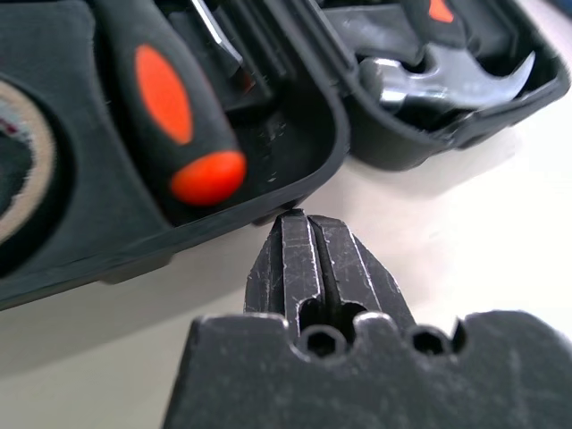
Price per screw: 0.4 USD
Question: what depth is the hammer located at x=446, y=85 at
Answer: 15.2 cm

Question: Give the 3D distance separating pixel x=508, y=147 and pixel x=414, y=194.
Answer: 7.0 cm

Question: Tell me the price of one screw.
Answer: One screw costs 0.4 USD.

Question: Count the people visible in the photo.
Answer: There are no people visible in the photo.

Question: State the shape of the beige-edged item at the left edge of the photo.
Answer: The visible part of the beige-edged item is rounded.

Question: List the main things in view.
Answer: In view are an open black case, a claw hammer, a black and orange tool handle, a beige-edged item, a black gripper and a pale surface.

Question: How far apart, point to point, are pixel x=239, y=352 and pixel x=370, y=189?
Answer: 11.6 cm

Question: Estimate the distance that separates pixel x=61, y=81 and the hammer located at x=446, y=85.
Answer: 14.7 cm

